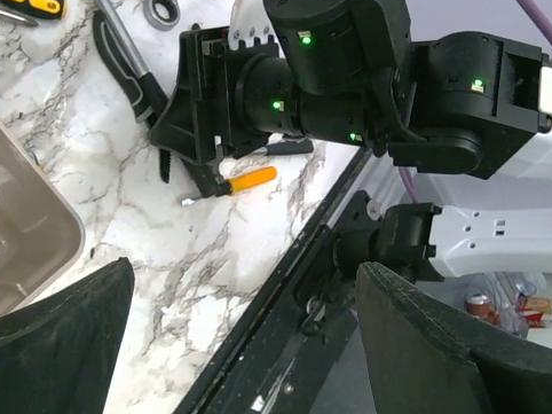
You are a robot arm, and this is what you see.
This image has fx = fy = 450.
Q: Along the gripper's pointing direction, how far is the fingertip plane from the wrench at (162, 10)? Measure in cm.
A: About 37.4 centimetres
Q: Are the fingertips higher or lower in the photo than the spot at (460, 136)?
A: Lower
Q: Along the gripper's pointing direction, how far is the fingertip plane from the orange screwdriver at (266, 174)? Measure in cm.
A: About 28.0 centimetres
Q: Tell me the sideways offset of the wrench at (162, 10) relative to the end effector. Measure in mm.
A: 99 millimetres to the left
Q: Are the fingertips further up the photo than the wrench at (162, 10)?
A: No
